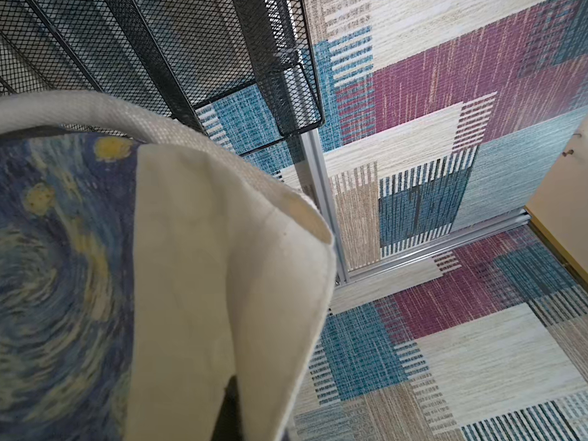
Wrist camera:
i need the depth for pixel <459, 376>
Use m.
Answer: Estimated at 0.926 metres.
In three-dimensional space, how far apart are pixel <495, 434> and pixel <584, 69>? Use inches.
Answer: Straight line: 30.0 inches.
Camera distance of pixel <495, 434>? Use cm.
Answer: Looks like 85.7 centimetres.
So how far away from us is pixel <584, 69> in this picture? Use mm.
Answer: Approximately 643 millimetres.
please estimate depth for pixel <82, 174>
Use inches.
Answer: Looks like 5.0 inches.
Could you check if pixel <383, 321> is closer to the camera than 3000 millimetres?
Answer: Yes
